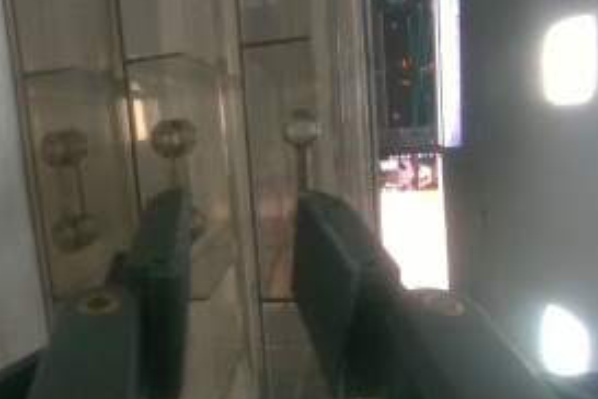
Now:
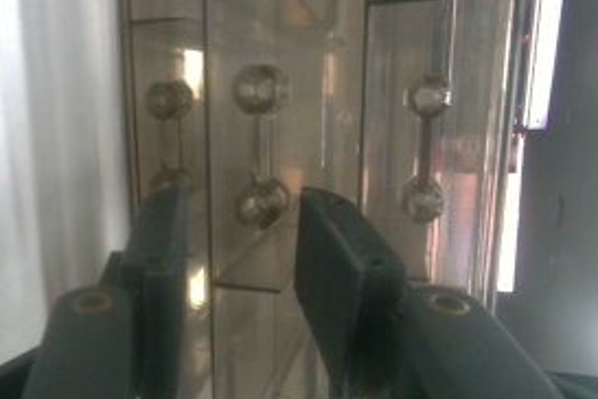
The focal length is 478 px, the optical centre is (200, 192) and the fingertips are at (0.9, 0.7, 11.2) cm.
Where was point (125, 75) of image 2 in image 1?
[22, 127]
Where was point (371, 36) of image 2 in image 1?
[247, 76]
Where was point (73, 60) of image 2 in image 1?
out of view
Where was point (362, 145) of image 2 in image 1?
[250, 175]
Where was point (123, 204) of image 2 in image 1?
[31, 252]
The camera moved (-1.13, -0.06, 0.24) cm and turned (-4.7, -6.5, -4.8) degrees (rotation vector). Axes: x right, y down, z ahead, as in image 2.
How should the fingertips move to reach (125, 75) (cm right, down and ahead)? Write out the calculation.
Same point in image 1: (22, 127)
Lens distortion: small
Without the rotation = (22, 127) rotated by (4.7, 6.5, 4.8) degrees = (87, 77)
Disparity in x = 87 − 125 = -38 px
Pixels from centre = 87 − 200 = -113 px
Depth = (focal length × move right − pixels from centre × move ahead) / disparity = (478 × (-1.13) − (-113) × 0.24) / (-38) = (-540.14 − (-27.12)) / (-38) = -513.02 / (-38) = 13.5 cm
Right of the camera = (x − centre x) × depth / focal length = (125 − 200) × 13.5 / 478 = -2.1 cm
Down from the camera = (y − centre y) × depth / focal length = (75 − 192) × 13.5 / 478 = -3.3 cm
Offset = (right, down, depth) − fingertips = (-2.1, -3.3, 13.5) − (0.9, 0.7, 11.2) = (-3.0, -4.0, 2.3) cm
Between the fingers? no
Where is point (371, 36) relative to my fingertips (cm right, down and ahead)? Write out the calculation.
Same point in image 1: (247, 76)
Lens distortion: small
Without the rotation = (247, 76) rotated by (4.7, 6.5, 4.8) degrees = (316, 38)
Disparity in x = 316 − 371 = -55 px
Pixels from centre = 316 − 200 = 116 px
Depth = (focal length × move right − pixels from centre × move ahead) / disparity = (478 × (-1.13) − 116 × 0.24) / (-55) = (-540.14 − 27.84) / (-55) = -567.98 / (-55) = 10.3 cm
Right of the camera = (x − centre x) × depth / focal length = (371 − 200) × 10.3 / 478 = 3.7 cm
Down from the camera = (y − centre y) × depth / focal length = (36 − 192) × 10.3 / 478 = -3.4 cm
Offset = (right, down, depth) − fingertips = (3.7, -3.4, 10.3) − (0.9, 0.7, 11.2) = (2.8, -4.1, -0.9) cm
Between the fingers? no
